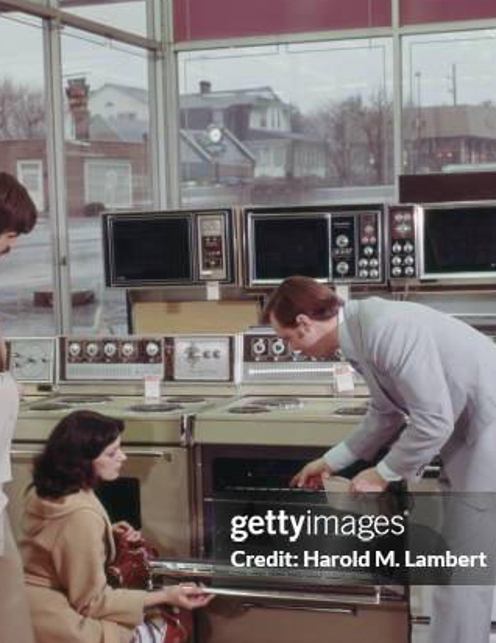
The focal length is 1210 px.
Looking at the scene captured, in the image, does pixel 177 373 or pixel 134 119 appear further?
pixel 134 119

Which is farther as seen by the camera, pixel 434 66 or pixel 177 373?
pixel 434 66

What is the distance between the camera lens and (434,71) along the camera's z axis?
24.6ft

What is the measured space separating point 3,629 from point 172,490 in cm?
87

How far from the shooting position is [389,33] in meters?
7.48

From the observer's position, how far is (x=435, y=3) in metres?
7.40

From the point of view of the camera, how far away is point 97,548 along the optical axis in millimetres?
3627

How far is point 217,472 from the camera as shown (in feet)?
13.5

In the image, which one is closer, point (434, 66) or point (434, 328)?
point (434, 328)

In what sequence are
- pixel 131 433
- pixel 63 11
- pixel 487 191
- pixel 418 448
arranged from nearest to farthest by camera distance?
pixel 418 448, pixel 131 433, pixel 487 191, pixel 63 11

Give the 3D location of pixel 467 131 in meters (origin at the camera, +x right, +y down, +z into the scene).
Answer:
(1.34, -1.16, 7.48)

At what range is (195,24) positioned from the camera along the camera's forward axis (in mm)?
7894

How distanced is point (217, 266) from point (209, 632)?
83.7 inches

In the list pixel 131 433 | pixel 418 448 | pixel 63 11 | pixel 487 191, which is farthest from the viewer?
pixel 63 11

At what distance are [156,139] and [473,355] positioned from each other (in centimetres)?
496

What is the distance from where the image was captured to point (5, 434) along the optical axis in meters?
3.33

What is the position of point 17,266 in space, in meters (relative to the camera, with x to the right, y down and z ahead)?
(-1.27, -0.31, 6.69)

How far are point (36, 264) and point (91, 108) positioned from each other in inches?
43.9

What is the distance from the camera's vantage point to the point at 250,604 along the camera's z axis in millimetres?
4095

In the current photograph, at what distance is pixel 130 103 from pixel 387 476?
4888mm

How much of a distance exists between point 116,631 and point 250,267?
2.43m

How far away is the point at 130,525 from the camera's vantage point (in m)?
4.19

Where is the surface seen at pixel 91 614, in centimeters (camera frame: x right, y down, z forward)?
(-48, 90, 368)
